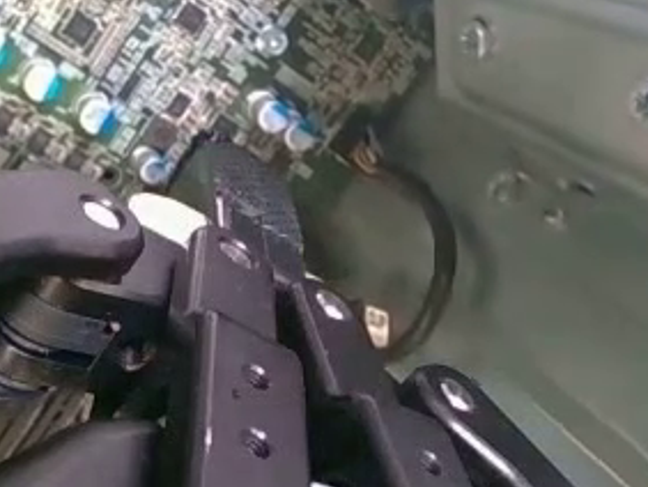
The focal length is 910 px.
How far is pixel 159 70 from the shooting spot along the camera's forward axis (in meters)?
0.214

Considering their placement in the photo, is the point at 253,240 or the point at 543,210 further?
the point at 543,210

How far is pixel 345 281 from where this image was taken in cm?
23.1

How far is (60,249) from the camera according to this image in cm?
10.0

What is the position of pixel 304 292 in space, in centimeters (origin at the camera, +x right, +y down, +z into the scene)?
(-0.3, 0.7, 13.1)

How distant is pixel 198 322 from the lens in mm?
101

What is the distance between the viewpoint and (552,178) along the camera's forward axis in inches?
6.87

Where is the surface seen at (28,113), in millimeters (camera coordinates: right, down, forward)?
(-69, -30, 204)

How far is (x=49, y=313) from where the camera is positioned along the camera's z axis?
10.2 cm

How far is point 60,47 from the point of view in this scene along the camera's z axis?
202 millimetres

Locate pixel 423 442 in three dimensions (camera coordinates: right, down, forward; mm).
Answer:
(11, 22, 102)

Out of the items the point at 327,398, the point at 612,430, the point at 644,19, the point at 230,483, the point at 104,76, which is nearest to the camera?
the point at 230,483

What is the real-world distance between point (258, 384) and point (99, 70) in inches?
5.19

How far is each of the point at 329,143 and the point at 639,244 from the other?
0.095m

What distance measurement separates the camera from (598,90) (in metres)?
0.143

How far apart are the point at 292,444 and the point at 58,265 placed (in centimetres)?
3.3

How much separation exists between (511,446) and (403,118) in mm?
136

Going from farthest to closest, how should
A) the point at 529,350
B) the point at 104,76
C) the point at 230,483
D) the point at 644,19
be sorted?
the point at 104,76
the point at 529,350
the point at 644,19
the point at 230,483

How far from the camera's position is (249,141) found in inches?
9.12

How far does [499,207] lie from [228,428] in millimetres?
130

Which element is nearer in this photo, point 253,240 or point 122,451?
point 122,451

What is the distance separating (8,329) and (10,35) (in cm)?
11.6

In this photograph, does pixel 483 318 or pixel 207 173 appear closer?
pixel 207 173
